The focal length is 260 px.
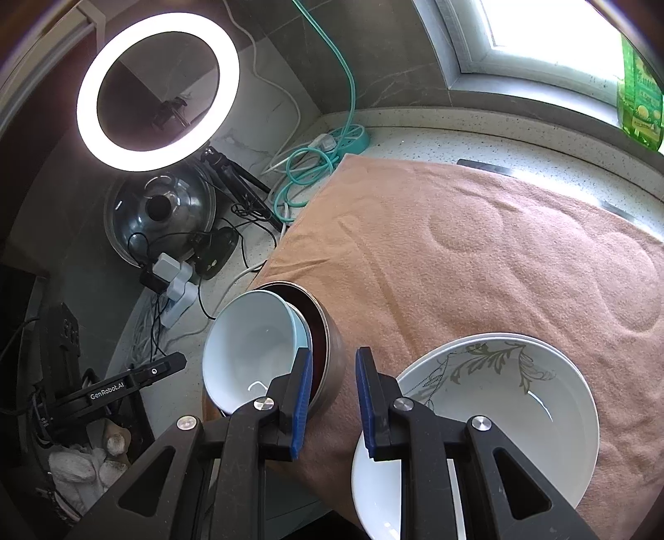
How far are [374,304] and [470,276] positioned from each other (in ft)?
0.335

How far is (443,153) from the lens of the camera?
14.41 inches

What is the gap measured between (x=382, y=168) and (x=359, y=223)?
0.114 meters

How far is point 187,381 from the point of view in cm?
39.7

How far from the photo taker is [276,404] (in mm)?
81

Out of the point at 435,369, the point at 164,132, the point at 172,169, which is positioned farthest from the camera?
the point at 172,169

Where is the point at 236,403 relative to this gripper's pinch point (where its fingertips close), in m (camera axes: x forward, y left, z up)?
(0.061, 0.083, -0.060)

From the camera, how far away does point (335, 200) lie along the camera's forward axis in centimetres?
36.8

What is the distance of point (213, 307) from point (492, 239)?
18.17 inches

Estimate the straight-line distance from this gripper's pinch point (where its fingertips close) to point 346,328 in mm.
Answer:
137

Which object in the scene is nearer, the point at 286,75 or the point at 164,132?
the point at 164,132

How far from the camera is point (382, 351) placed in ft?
0.773

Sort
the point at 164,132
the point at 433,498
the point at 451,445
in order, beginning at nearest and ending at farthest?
1. the point at 433,498
2. the point at 451,445
3. the point at 164,132

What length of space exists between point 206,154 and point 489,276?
17.52 inches

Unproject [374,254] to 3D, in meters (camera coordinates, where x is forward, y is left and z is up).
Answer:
(0.288, -0.047, 0.039)

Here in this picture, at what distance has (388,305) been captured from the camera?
0.830ft

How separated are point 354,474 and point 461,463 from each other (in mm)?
110

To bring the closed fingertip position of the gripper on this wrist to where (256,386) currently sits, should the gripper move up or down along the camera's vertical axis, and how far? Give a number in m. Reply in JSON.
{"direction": "down", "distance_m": 0.047}

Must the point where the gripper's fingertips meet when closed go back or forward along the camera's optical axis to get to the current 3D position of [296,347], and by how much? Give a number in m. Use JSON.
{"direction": "forward", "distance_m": 0.048}

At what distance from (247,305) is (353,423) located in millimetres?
147

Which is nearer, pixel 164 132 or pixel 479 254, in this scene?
pixel 479 254

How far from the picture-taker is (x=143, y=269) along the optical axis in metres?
0.440

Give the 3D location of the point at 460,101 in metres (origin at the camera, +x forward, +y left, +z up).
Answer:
(0.326, -0.227, 0.335)

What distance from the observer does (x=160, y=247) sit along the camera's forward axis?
51.3 centimetres

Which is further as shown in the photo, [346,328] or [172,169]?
[172,169]

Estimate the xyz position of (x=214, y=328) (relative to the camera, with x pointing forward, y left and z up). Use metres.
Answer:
(0.228, 0.115, -0.039)

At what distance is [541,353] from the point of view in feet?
0.416
